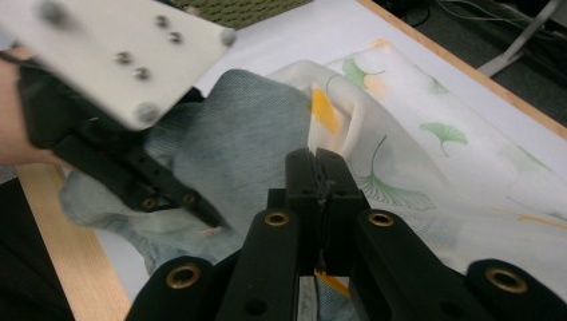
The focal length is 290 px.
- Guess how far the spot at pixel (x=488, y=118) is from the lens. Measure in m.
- 0.376 metres
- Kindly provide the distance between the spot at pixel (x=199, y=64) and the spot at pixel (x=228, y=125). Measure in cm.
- 5.3 centimetres
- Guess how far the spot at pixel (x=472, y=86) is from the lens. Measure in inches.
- 16.1 inches
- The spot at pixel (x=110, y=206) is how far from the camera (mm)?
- 168 millimetres
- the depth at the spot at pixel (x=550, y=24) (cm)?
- 158.2 centimetres
